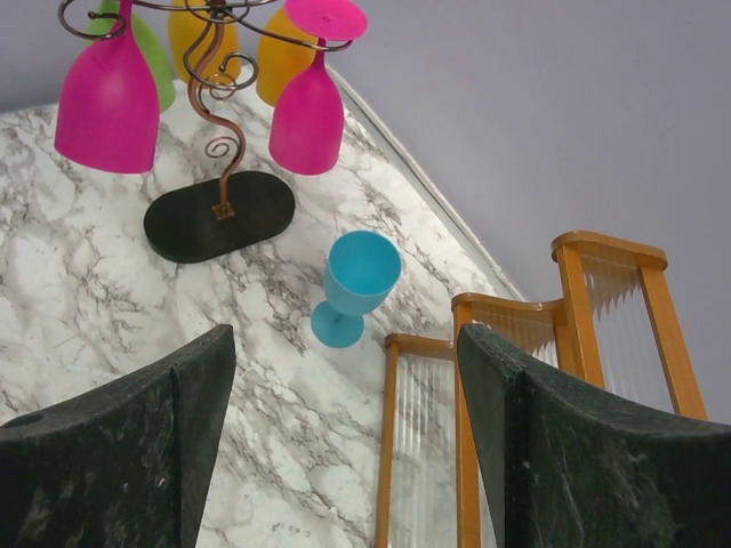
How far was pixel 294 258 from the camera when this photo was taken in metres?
0.665

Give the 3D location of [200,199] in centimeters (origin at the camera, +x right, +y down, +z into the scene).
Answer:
(-24.5, -11.3, 65.7)

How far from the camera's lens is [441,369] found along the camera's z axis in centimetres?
63.1

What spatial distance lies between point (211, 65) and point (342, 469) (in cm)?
47.4

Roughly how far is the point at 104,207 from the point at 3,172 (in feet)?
0.471

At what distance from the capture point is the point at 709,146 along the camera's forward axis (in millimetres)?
456

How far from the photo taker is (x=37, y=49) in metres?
0.668

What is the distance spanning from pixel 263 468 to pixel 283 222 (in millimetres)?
341

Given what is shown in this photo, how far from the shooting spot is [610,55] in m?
0.496

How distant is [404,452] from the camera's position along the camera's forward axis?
56.3 centimetres

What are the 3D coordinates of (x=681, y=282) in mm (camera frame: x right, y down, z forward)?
(375, 8, 532)

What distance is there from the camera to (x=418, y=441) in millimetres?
574

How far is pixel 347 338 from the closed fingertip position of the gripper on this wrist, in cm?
47.4

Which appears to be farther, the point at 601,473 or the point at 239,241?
the point at 239,241

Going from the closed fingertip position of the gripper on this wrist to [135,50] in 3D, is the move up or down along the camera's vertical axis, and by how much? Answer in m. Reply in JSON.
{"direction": "up", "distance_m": 0.207}

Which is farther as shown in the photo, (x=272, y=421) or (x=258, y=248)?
(x=258, y=248)

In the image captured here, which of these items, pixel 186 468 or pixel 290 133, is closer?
pixel 186 468

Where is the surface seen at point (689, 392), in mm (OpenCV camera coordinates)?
(252, 91, 349)

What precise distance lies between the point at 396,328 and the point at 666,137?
0.398m

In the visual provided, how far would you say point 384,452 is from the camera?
54.1cm

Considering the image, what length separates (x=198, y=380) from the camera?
0.371 ft

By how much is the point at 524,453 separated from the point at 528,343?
0.499m

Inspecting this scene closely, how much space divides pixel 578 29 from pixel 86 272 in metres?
0.674

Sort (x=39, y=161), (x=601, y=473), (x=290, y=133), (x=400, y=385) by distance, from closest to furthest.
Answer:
(x=601, y=473)
(x=290, y=133)
(x=400, y=385)
(x=39, y=161)

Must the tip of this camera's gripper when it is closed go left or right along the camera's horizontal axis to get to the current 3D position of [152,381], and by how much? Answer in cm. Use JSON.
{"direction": "left", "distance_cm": 3.9}

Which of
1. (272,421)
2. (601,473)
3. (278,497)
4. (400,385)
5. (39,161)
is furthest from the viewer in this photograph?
(39,161)

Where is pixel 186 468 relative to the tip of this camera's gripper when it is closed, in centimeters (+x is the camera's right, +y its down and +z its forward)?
(-3.6, 2.7, -4.4)
